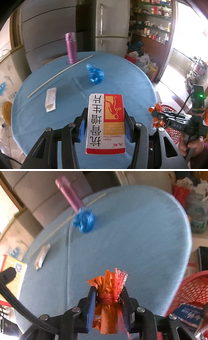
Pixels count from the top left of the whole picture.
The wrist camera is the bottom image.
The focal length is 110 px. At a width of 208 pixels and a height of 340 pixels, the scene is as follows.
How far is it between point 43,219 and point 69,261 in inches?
30.84

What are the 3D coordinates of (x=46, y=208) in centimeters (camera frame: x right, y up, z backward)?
(-49.3, 40.8, -75.9)

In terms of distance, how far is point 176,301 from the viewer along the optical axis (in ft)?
0.615

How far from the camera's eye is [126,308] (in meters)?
0.076

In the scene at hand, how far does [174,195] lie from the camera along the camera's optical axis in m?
0.798

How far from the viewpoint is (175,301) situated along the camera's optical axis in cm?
18.3

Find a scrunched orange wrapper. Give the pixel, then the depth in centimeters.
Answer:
(107, 305), 9.8 centimeters

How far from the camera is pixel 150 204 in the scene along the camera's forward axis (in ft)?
0.989

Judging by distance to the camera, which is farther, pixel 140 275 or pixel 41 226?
pixel 41 226

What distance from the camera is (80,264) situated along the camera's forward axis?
25.7 cm

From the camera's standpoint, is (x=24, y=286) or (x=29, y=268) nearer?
(x=24, y=286)

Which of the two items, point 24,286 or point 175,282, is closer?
point 175,282

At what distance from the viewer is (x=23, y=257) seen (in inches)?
22.27

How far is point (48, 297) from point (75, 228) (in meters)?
0.277

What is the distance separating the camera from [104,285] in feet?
0.351

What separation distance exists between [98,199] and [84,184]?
31.4cm

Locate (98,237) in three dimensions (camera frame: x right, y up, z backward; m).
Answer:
(-0.015, 0.049, -0.295)

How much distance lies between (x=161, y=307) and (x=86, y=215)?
30.8 cm
